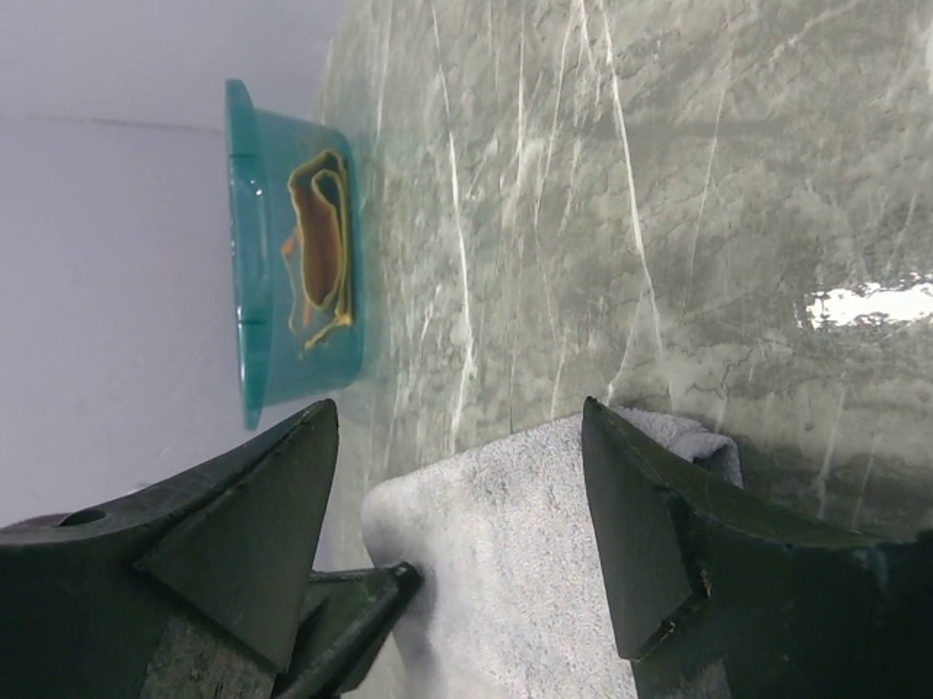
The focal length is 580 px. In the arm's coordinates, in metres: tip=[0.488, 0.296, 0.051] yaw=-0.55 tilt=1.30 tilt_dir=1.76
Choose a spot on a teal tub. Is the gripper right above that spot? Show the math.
Teal tub: at (255, 291)
Where the gripper would land: (577, 407)
Offset right in the picture: about -0.245 m
Offset up in the picture: about 0.036 m
Picture right, in the arm's axes = (cos(yaw), sin(yaw)) = (cos(-0.55), sin(-0.55)) = (0.853, -0.523)
Picture up, in the arm's axes = (-sin(yaw), cos(yaw)) = (0.523, 0.853)
Move = offset right * picture right + offset up * picture up = -0.245 * (0.853, -0.523) + 0.036 * (0.523, 0.853) = (-0.190, 0.159) m
New position = tip + move = (0.488, 0.296) + (-0.190, 0.159) = (0.298, 0.455) m
Length of the move = sqrt((-0.190)^2 + 0.159^2) = 0.248 m
Lined up (within 0.02 m)? 0.248 >= 0.02, so no
